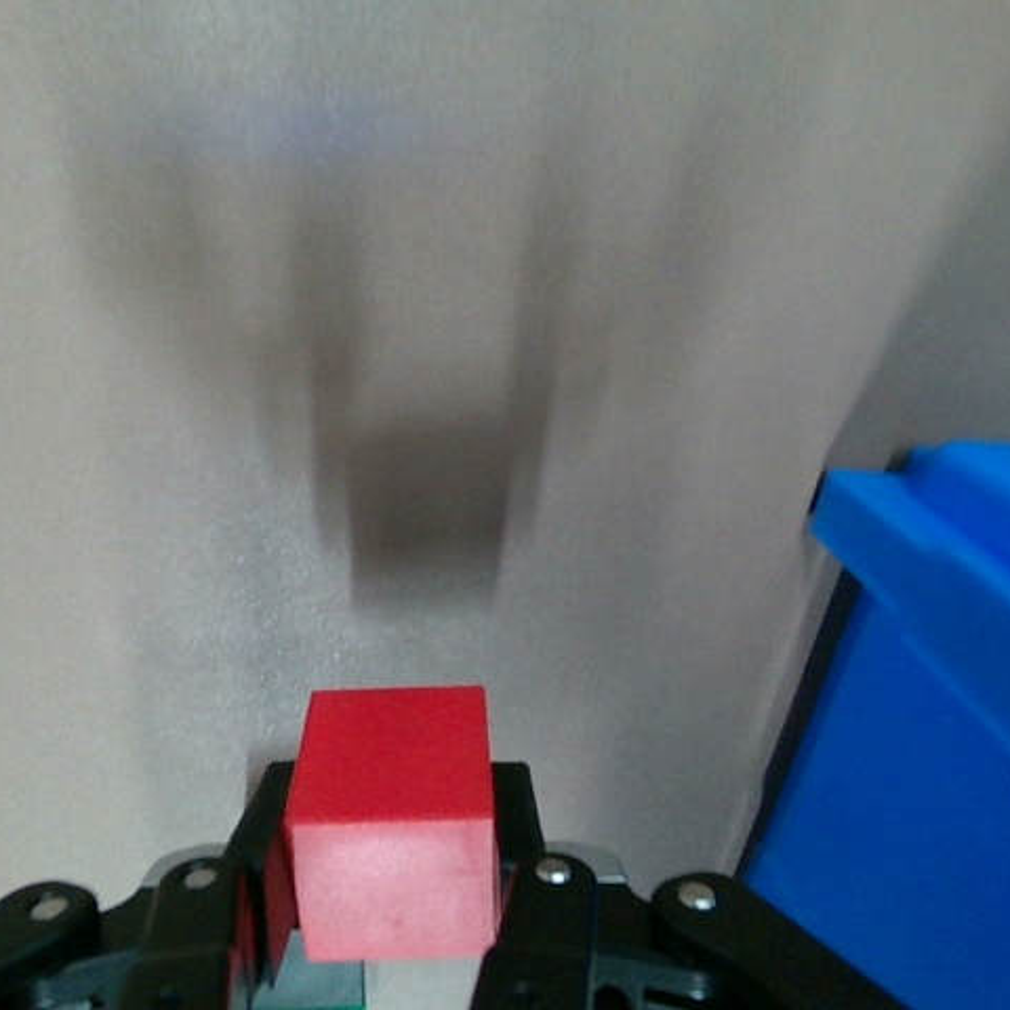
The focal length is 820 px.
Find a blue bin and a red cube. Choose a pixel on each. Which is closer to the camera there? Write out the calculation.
Blue bin: pixel (939, 840), depth ≈ 16.4 cm
Red cube: pixel (392, 842), depth ≈ 13.2 cm
Depths: 13.2 < 16.4
Closer to the camera: red cube
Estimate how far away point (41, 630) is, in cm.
19.8
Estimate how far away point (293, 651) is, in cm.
20.6
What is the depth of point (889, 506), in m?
0.175
